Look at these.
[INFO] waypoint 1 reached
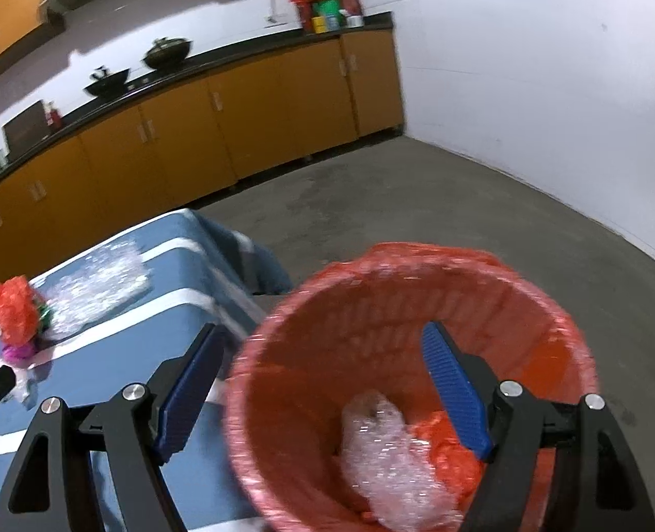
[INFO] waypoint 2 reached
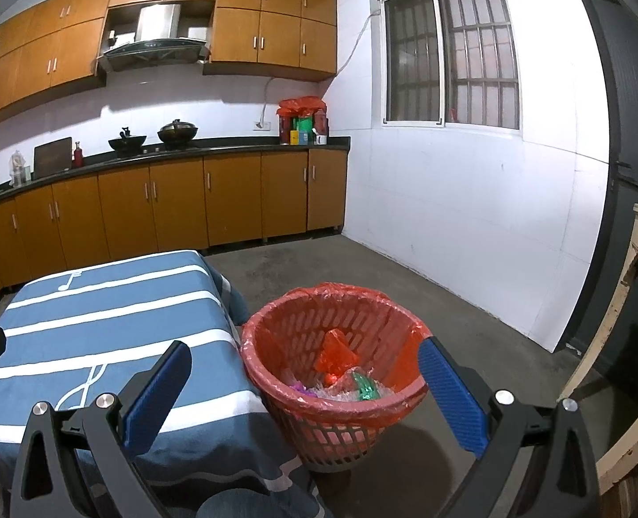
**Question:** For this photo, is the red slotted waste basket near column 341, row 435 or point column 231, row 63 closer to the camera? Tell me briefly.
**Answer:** The red slotted waste basket near column 341, row 435 is nearer.

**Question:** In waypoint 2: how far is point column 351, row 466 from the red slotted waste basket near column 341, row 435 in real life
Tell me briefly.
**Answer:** Close to 0.162 metres.

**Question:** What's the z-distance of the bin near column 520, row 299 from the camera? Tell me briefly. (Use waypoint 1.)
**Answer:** Looks like 0.251 metres.

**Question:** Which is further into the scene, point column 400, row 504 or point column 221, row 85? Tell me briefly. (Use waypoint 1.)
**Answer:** I'd go with point column 221, row 85.

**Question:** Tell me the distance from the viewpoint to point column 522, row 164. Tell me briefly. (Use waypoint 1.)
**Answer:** Looks like 1.256 metres.

